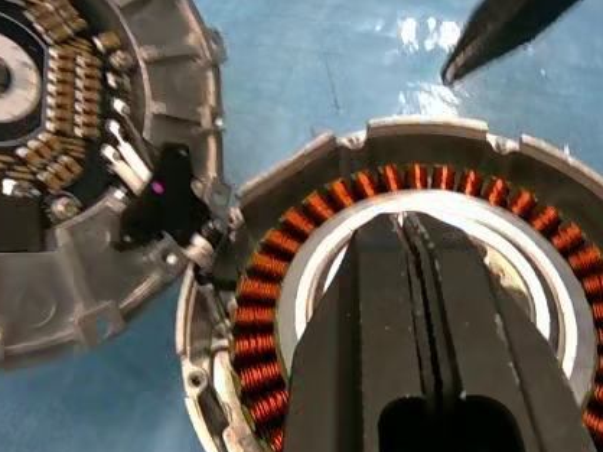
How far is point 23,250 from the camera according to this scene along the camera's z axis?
0.315ft

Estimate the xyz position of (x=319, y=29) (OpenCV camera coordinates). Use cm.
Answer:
(0.7, -7.6, 21.4)

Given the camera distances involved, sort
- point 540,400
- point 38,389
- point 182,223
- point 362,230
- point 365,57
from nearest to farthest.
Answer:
point 540,400
point 362,230
point 182,223
point 38,389
point 365,57

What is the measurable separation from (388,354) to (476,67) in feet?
0.323

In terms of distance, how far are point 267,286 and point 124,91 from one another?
4.9 cm

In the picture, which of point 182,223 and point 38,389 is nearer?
point 182,223

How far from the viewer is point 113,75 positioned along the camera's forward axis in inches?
4.48

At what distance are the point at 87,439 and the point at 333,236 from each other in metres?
0.068

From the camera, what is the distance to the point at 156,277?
108 millimetres

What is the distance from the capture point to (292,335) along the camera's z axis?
10.8 cm

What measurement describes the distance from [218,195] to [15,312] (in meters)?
0.044

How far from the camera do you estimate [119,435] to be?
0.126m

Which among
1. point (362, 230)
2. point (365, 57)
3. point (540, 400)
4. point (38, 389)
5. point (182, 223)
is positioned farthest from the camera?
point (365, 57)

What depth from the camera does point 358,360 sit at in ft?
0.212

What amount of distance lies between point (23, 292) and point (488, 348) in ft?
0.232

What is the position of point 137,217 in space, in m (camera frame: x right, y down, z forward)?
(-0.030, -0.002, 0.106)

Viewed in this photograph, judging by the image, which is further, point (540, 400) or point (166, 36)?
point (166, 36)

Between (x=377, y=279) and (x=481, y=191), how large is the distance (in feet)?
0.205

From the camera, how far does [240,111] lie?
0.614 ft

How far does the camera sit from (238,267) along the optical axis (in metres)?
0.122

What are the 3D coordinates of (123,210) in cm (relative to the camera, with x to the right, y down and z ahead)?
(-3.2, -0.3, 10.5)

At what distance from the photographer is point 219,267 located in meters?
0.118

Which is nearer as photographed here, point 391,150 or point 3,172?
point 3,172
